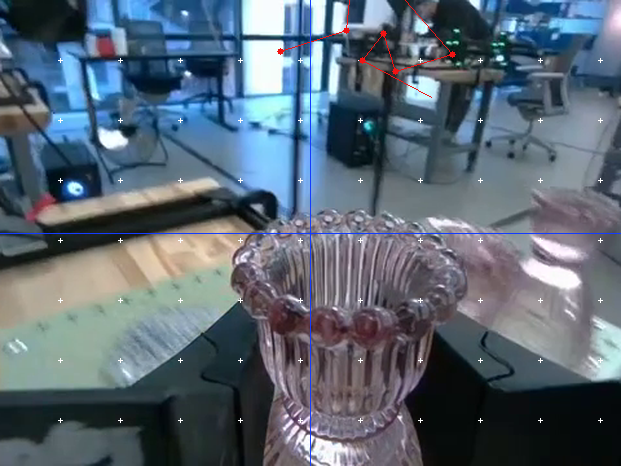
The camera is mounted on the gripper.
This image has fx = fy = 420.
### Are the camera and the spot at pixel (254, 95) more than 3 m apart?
Yes

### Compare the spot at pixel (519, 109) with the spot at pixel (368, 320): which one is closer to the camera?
The spot at pixel (368, 320)

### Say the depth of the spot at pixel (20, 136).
1.46 m

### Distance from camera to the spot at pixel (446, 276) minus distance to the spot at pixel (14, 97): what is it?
-1.39 m

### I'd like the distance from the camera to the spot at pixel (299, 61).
4.70 m

